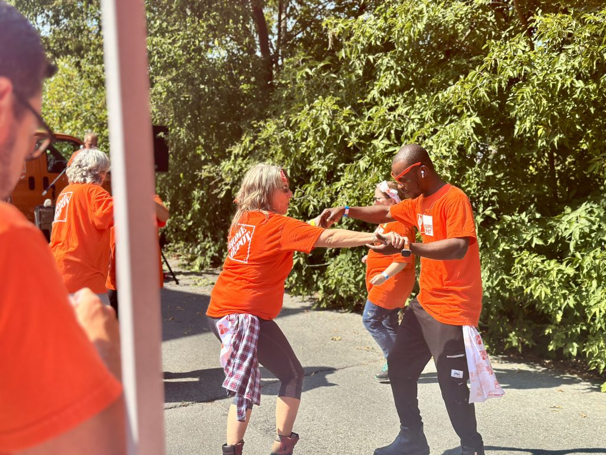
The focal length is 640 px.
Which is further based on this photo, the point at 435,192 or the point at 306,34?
the point at 306,34

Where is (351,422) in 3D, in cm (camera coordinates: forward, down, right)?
(498, 150, 38)

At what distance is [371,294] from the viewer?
609 cm

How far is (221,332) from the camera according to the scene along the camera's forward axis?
3.80 m

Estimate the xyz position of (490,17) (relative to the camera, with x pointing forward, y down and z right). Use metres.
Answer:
(6.82, -2.22, 1.99)

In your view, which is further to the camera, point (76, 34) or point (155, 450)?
point (76, 34)

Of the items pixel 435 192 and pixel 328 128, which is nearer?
pixel 435 192

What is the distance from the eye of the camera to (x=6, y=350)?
944 millimetres

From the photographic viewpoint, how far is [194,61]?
11.4m

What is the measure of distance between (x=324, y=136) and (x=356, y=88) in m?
0.81

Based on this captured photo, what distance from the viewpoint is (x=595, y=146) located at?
19.5 ft

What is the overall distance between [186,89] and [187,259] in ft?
13.8

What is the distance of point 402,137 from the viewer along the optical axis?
736cm

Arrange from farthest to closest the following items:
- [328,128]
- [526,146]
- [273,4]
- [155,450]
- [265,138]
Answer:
[273,4] > [265,138] > [328,128] > [526,146] > [155,450]

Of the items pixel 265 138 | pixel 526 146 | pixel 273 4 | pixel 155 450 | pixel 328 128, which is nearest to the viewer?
pixel 155 450

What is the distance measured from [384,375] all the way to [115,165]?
539 centimetres

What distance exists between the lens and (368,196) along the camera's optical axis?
24.5 feet

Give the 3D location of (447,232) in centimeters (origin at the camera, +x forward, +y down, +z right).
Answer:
(378, 3, 85)

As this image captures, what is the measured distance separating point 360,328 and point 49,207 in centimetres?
571

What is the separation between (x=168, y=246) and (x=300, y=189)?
21.7 ft

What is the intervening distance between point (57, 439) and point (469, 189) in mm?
6122

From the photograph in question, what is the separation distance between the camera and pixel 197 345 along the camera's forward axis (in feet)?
24.6

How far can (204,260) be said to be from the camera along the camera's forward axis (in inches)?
524
